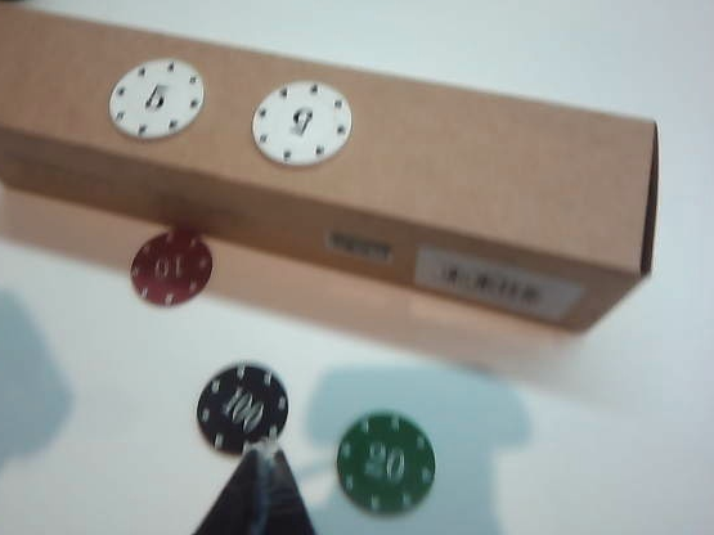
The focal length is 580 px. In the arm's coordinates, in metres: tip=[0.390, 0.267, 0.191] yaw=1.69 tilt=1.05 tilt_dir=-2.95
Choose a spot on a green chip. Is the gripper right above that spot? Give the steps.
Green chip: at (385, 461)
Spot straight below the gripper: (342, 504)
Gap right in the image ≈ 0.017 m
Gap up in the image ≈ 0.016 m
Image right, in the arm's axes = (cos(yaw), sin(yaw)) = (cos(1.69), sin(1.69)) = (-0.119, 0.993)
Image up, in the arm's axes = (-sin(yaw), cos(yaw)) = (-0.993, -0.119)
Move = gap right × image right + gap up × image up = 0.017 × (-0.119, 0.993) + 0.016 × (-0.993, -0.119) = (-0.018, 0.015) m
Target = tip + move = (0.390, 0.267) + (-0.018, 0.015) = (0.372, 0.282) m
Length of the move = √((-0.018)² + 0.015²) = 0.023 m
Lined up (within 0.02 m)? 0.023 ≥ 0.02, so no
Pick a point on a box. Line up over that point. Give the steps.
Box: at (506, 203)
Spot straight below the gripper: (342, 504)
Gap right in the image ≈ 0.062 m
Gap up in the image ≈ 0.091 m
Image right, in the arm's axes = (cos(yaw), sin(yaw)) = (cos(1.69), sin(1.69)) = (-0.119, 0.993)
Image up, in the arm's axes = (-sin(yaw), cos(yaw)) = (-0.993, -0.119)
Move = gap right × image right + gap up × image up = 0.062 × (-0.119, 0.993) + 0.091 × (-0.993, -0.119) = (-0.098, 0.051) m
Target = tip + move = (0.390, 0.267) + (-0.098, 0.051) = (0.292, 0.318) m
Length of the move = √((-0.098)² + 0.051²) = 0.110 m
Already lined up (within 0.02 m)? 0.110 ≥ 0.02, so no
